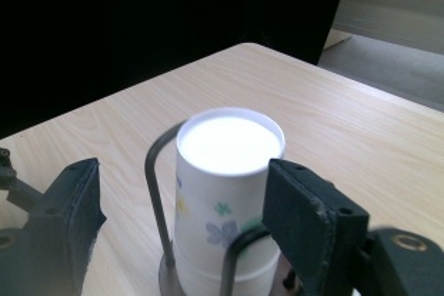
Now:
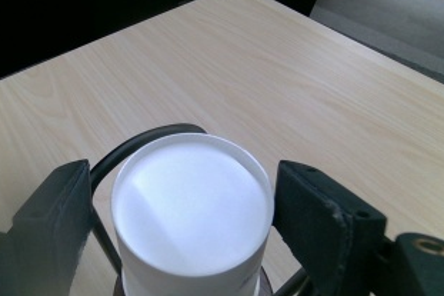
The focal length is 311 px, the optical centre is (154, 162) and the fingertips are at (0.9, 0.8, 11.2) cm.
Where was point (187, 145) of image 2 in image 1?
[212, 118]
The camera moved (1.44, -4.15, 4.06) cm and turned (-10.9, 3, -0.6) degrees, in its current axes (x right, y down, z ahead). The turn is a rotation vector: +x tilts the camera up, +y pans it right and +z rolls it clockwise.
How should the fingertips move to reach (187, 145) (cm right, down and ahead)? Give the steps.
Same point in image 1: (212, 118)
Lens distortion: small
Without the rotation = (212, 118) rotated by (10.9, -3, 0.6) degrees = (198, 56)
Parallax in y = 56 - 145 = -89 px
Pixels from centre = 56 - 162 = -106 px
Depth = (focal length * move down - pixels from centre * move ahead) / parallax = (311 * (-4.15) - (-106) * 4.06) / (-89) = (-1290.65 - (-430.36)) / (-89) = -860.29 / (-89) = 9.7 cm
Right of the camera = (x - centre x) * depth / focal length = (187 - 154) * 9.7 / 311 = 1.0 cm
Down from the camera = (y - centre y) * depth / focal length = (145 - 162) * 9.7 / 311 = -0.5 cm
Offset = (right, down, depth) - fingertips = (1.0, -0.5, 9.7) - (0.9, 0.8, 11.2) = (0.1, -1.3, -1.5) cm
Between the fingers? maybe
